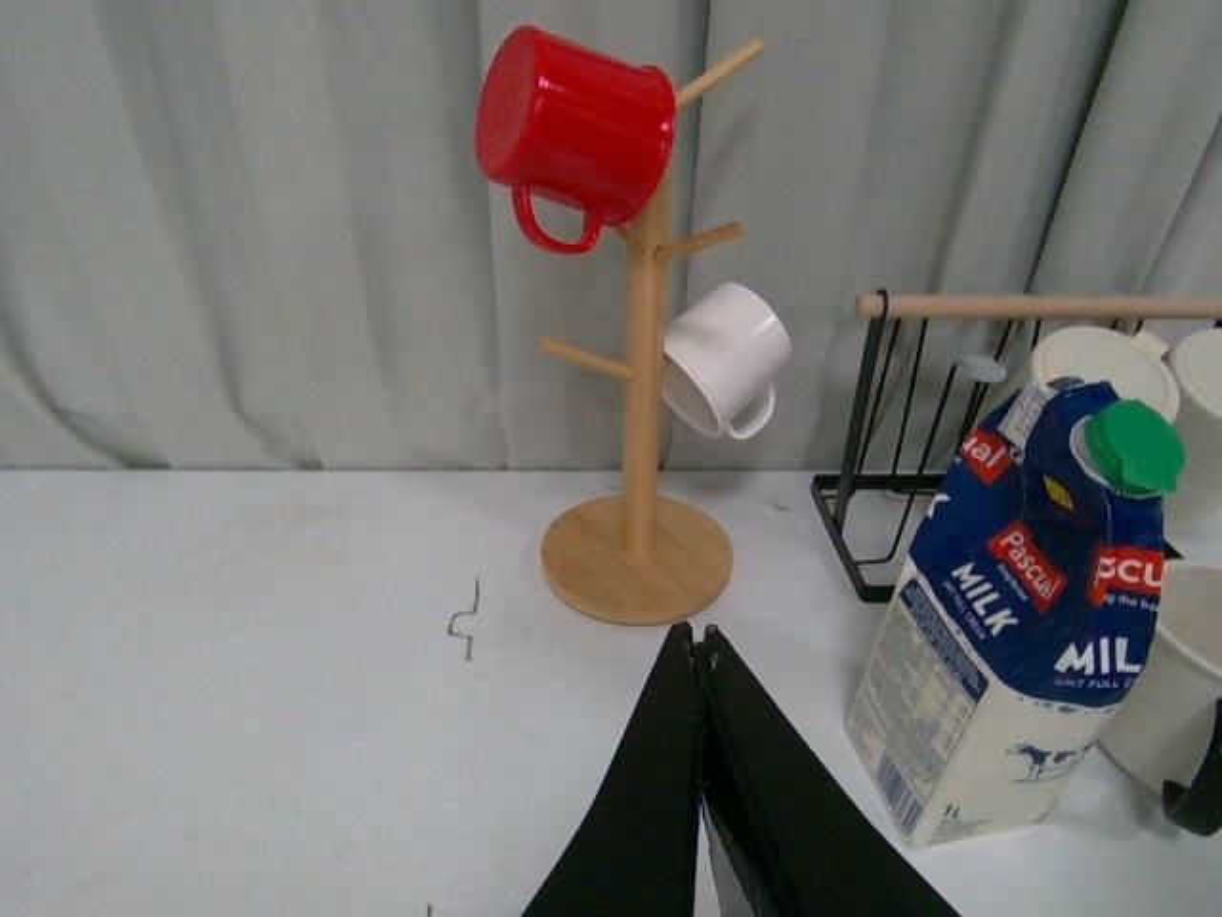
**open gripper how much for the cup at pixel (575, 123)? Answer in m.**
0.089 m

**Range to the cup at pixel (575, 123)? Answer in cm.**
32.2 cm

